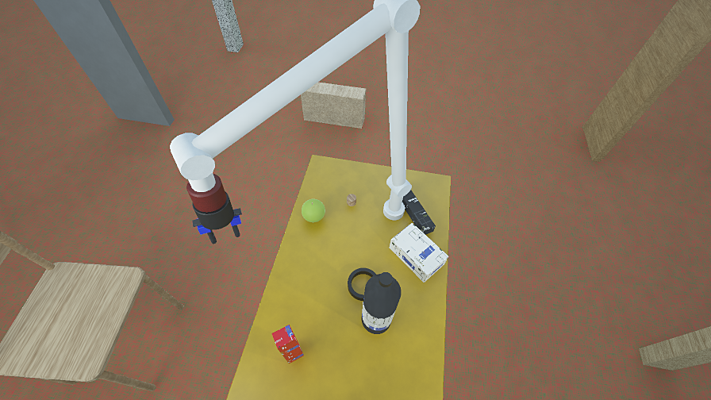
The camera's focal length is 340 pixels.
the point at (x=302, y=210) or the bottle seen at (x=380, y=302) farther away:
the point at (x=302, y=210)
the point at (x=370, y=205) distance from lens:
1.25 meters
camera depth of the point at (x=315, y=134):
2.60 meters
